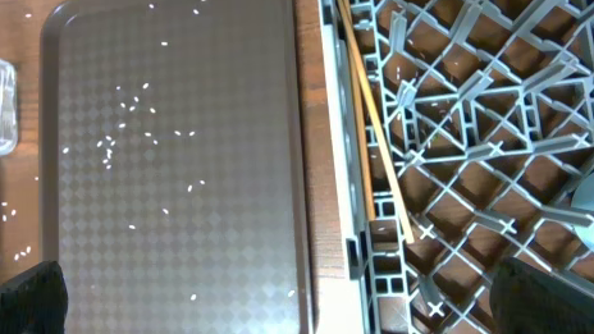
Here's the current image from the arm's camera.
If you stretched a string from the spot at pixel (593,73) straight to the spot at pixel (414,234), how long would it be?

approximately 7.8 inches

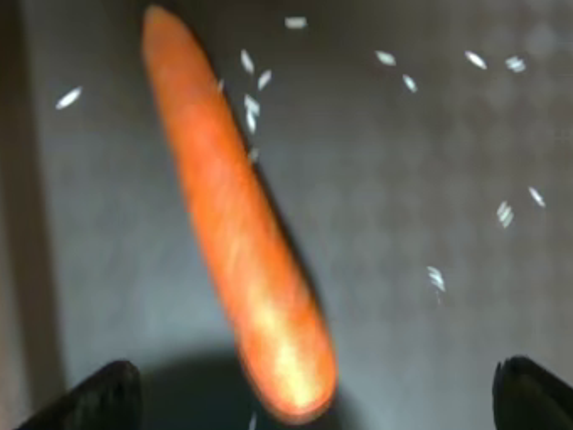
If you stretched a string from the spot at pixel (336,408) straight to the spot at pixel (27,252), how long would it be?

approximately 4.9 inches

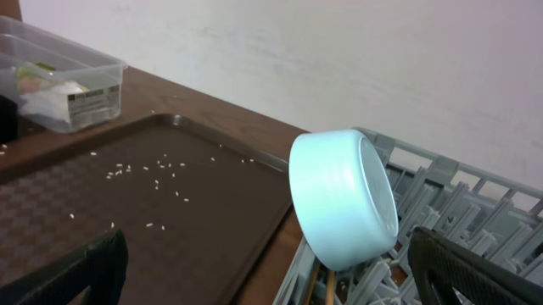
If you stretched a string from the spot at pixel (356,19) straight to the spot at pixel (530,213), how long would it be?

approximately 16.3 inches

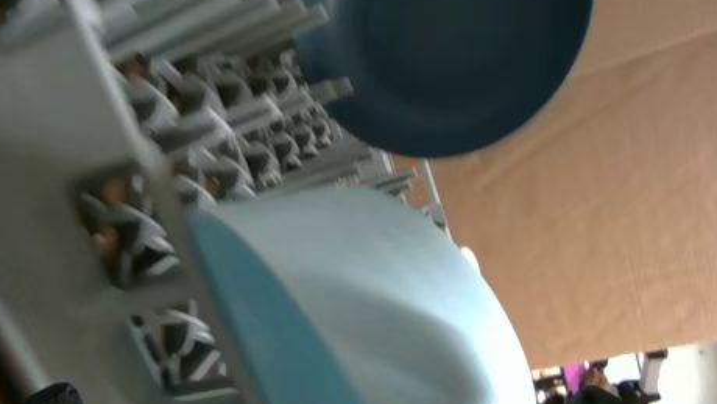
If you stretched a string from the spot at pixel (0,187) straight to the spot at pixel (91,245), how long would it be?

approximately 1.1 inches

